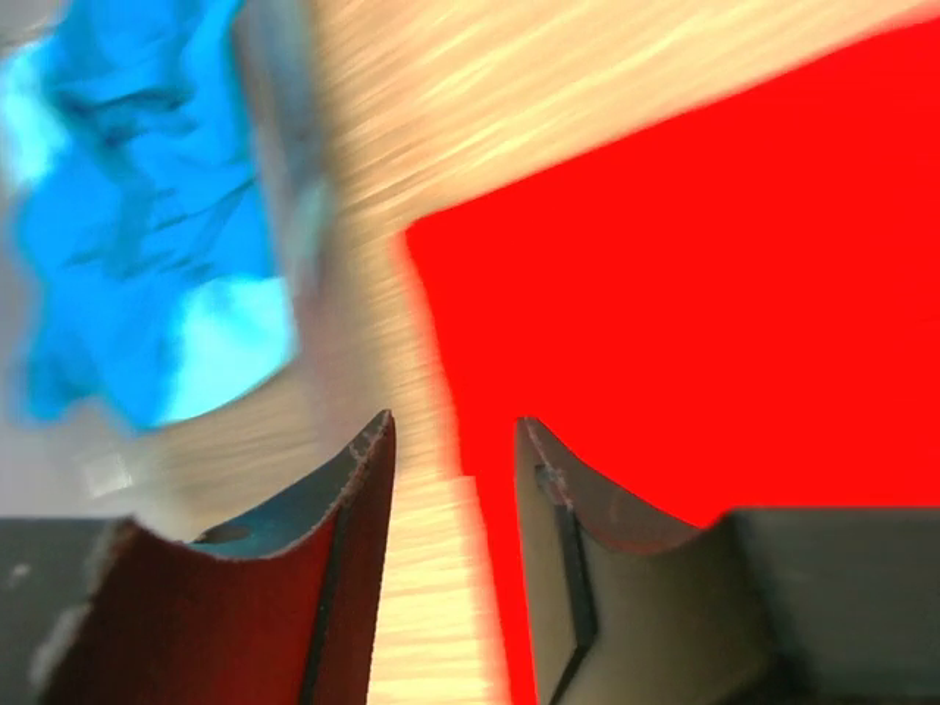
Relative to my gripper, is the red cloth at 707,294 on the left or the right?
Right

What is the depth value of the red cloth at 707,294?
24.6 centimeters

